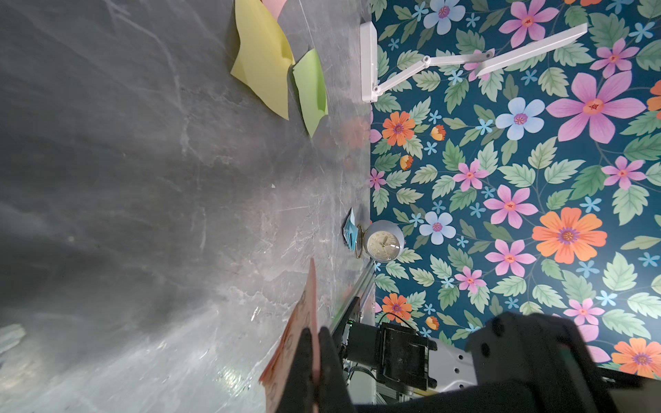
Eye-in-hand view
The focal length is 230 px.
(1) What gripper opening do I need for the small round clock, in millimeters?
Solution: 87
(2) Work out how far the small round clock is from the camera's viewpoint. Report lengths in millimeters.
Solution: 503
